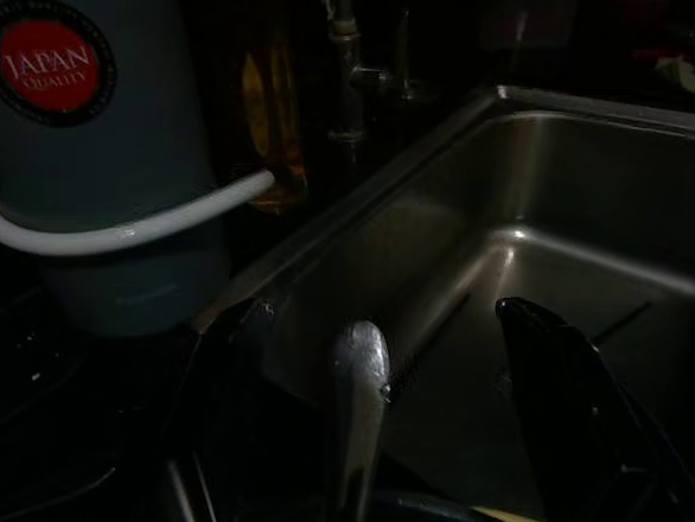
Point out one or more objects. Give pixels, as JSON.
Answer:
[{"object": "spoon", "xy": [358, 388]}]

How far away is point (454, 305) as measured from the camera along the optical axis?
57.4 cm

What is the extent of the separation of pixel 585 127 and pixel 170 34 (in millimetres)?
489

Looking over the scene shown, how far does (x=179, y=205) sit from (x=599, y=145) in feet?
1.62

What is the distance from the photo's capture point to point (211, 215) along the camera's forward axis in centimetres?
25.1

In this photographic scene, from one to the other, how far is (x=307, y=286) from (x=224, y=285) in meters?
0.07

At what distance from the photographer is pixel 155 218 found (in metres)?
0.23

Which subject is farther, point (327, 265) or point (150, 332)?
point (327, 265)

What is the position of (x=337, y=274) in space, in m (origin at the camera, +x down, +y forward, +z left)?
(0.011, 0.405, 0.009)

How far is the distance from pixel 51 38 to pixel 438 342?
0.45 metres

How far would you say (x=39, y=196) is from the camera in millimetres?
216

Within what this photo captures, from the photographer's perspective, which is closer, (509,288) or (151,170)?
(151,170)

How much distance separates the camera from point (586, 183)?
1.898ft

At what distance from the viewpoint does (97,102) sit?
0.660 feet

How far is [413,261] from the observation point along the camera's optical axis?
0.51 metres

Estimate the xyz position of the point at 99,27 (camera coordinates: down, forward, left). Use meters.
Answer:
(-0.092, 0.189, 0.098)

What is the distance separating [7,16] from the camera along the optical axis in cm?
17.3

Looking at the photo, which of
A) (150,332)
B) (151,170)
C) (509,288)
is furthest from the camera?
(509,288)
